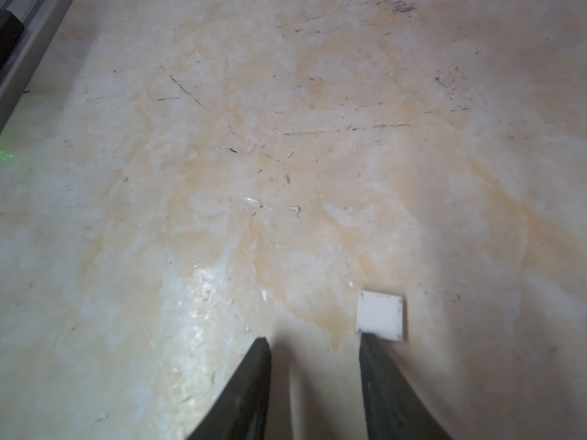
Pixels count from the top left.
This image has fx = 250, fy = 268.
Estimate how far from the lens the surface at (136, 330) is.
0.113 m.
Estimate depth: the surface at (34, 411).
0.107 m.
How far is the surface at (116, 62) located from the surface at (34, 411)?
0.196 m.
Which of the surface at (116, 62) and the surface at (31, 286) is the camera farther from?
The surface at (116, 62).
